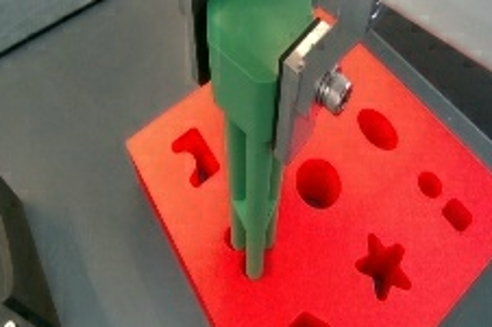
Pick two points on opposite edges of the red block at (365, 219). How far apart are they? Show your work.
True size ≈ 23.6 cm
Edge pixels: (200, 302), (481, 162)
Size in pixels = √((481 - 200)² + (302 - 162)²) = 314 px
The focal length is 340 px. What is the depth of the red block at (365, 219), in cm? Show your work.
Depth = focal length · true size / size in pixels = 340 · 23.6 / 314 = 25.6 cm
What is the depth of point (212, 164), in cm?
29.6
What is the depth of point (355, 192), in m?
0.263
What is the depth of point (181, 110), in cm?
30.5
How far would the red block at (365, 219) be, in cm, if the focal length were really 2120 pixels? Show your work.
Depth = focal length · true size / size in pixels = 2120 · 23.6 / 314 = 159.3 cm
